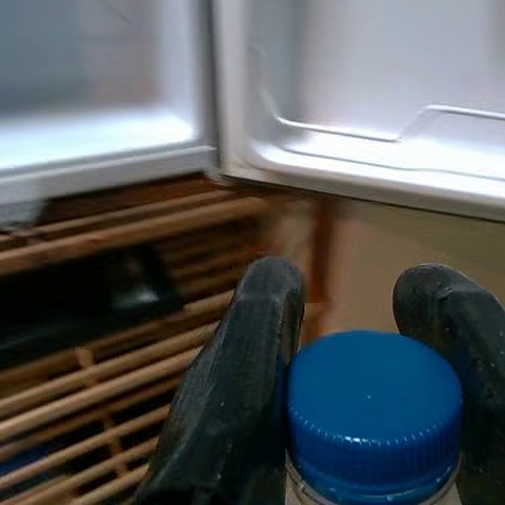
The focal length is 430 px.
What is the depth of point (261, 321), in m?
0.070
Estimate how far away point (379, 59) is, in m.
0.314
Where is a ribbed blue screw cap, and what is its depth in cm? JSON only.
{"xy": [374, 411], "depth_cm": 6.2}
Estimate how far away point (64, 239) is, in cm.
35.6
